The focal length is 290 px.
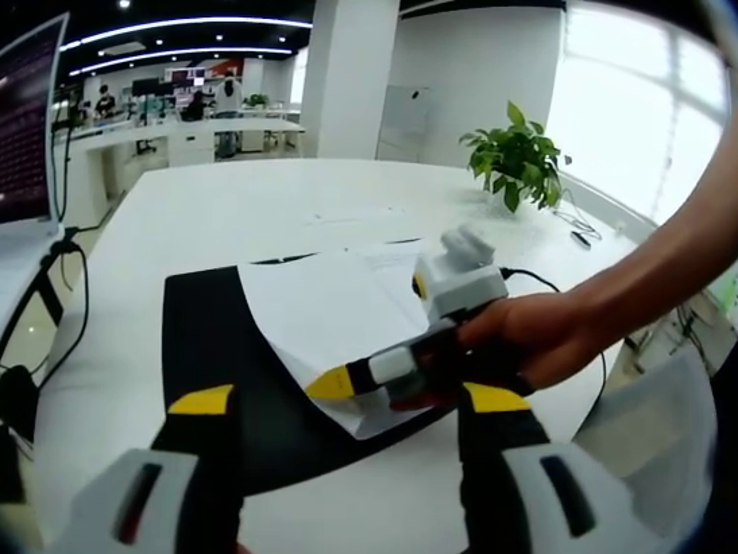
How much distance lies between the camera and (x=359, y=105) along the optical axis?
2647 millimetres

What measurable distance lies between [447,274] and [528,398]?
21.0cm

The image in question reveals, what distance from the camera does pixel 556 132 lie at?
185.7 cm

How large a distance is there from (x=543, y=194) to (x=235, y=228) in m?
1.000

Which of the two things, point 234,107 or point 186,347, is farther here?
point 234,107

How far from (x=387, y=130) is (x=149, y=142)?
462.3 centimetres

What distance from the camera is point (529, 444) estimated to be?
0.208 ft

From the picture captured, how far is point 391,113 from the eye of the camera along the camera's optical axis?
3.279 meters

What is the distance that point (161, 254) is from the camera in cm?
38.7

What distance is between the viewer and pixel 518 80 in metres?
1.928

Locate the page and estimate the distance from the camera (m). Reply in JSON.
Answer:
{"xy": [320, 316], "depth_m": 0.344}

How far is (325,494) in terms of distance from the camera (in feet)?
0.579

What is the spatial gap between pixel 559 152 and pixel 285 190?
2.948 feet

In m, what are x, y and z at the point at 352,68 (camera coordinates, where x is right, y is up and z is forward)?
(-0.128, 2.114, 2.315)

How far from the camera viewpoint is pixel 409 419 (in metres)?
0.249

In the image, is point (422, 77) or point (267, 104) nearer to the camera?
point (422, 77)

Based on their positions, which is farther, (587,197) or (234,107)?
(234,107)

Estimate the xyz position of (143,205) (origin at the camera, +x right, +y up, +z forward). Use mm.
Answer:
(-559, 171, 528)
